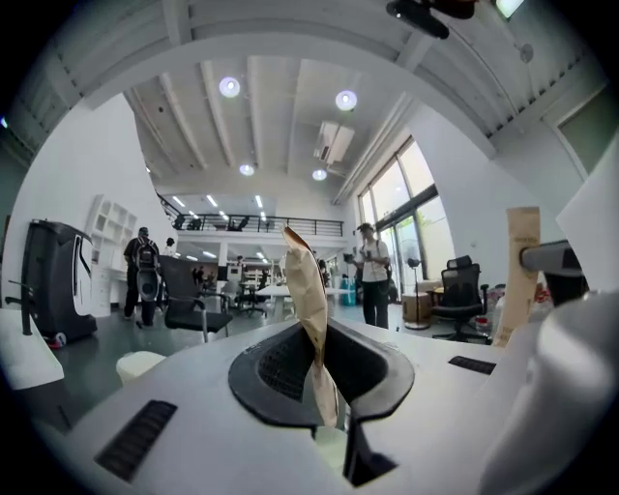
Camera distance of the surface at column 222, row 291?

2.898 meters.

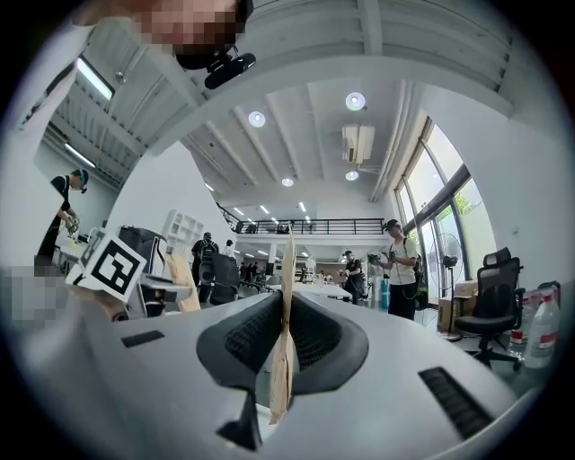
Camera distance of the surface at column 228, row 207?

7.554 meters.

